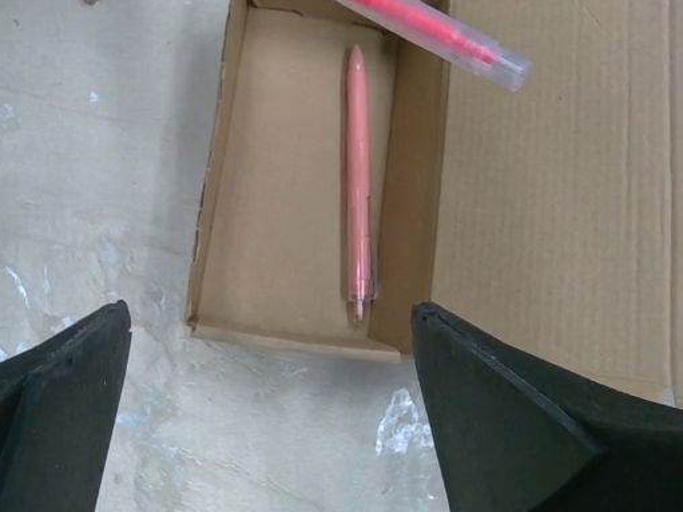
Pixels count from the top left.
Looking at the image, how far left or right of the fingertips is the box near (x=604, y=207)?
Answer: 13 centimeters right.
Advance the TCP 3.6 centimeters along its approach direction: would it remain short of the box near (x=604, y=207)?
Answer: Yes.
